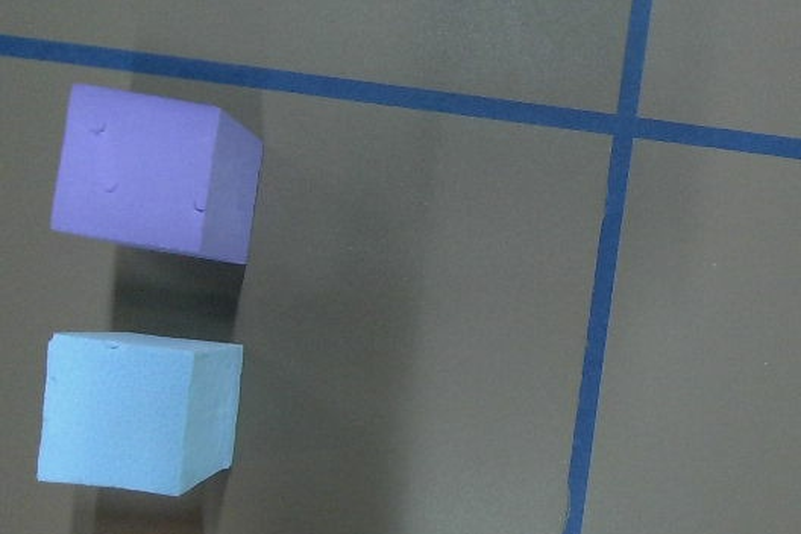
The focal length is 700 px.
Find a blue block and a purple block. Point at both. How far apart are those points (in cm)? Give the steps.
Blue block: at (140, 407), depth ~ 27.7 cm
Purple block: at (160, 172), depth ~ 28.0 cm
Gap in the image plane ~ 9.4 cm
Depth gap = 28.0 - 27.7 = 0.3 cm
Straight-line distance = sqrt(gap in the image plane**2 + depth gap**2) = sqrt(9.4**2 + 0.3**2) = 9.4 cm
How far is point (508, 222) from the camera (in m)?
0.347
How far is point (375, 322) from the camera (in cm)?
34.6
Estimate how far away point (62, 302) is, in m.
0.341
